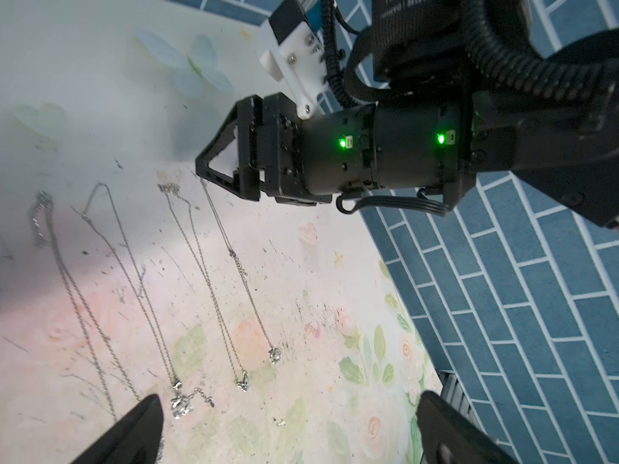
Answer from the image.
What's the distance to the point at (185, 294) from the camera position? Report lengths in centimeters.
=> 23.3 centimeters
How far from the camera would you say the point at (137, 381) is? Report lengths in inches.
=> 7.4 inches
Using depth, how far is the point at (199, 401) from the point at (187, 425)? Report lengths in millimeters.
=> 18 millimeters
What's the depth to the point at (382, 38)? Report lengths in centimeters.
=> 12.9 centimeters
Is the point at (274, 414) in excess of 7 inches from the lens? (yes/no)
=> Yes
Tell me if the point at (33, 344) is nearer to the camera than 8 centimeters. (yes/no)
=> No
